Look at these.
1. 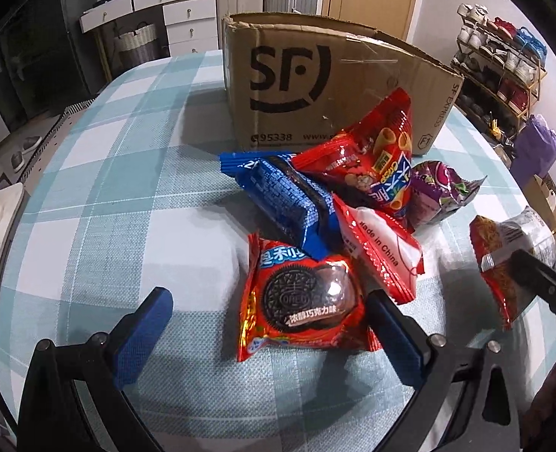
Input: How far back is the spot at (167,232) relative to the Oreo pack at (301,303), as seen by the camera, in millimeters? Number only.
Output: 48
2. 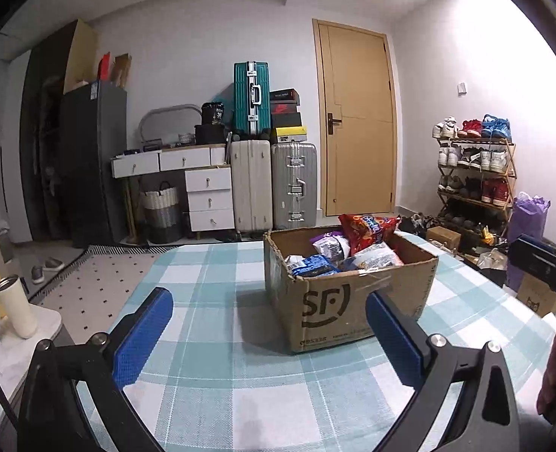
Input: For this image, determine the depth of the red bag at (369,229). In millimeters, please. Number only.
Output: 319
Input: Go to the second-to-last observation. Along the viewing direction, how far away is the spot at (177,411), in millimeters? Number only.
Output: 86
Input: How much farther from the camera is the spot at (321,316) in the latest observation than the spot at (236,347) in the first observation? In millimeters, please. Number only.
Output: 114
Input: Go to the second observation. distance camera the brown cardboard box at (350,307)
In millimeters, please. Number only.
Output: 229
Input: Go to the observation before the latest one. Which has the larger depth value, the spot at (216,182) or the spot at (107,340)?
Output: spot at (216,182)
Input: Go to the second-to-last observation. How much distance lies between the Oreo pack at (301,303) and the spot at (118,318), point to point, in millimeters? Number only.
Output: 111
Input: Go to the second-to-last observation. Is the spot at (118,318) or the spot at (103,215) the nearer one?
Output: spot at (118,318)
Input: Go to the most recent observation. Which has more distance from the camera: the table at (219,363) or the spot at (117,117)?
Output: spot at (117,117)
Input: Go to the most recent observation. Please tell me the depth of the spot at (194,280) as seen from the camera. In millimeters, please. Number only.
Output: 404
